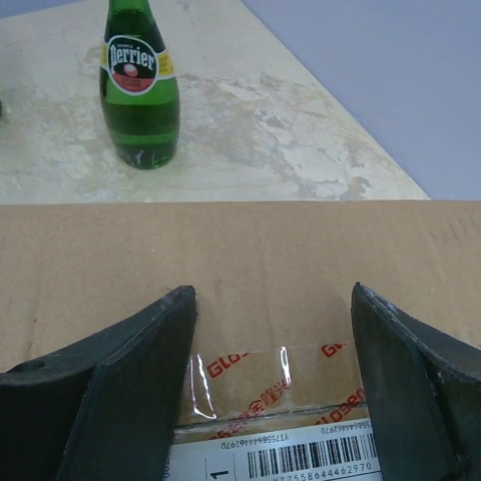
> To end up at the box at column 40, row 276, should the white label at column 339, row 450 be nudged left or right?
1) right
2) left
2
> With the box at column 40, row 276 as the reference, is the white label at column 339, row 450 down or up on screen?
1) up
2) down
2
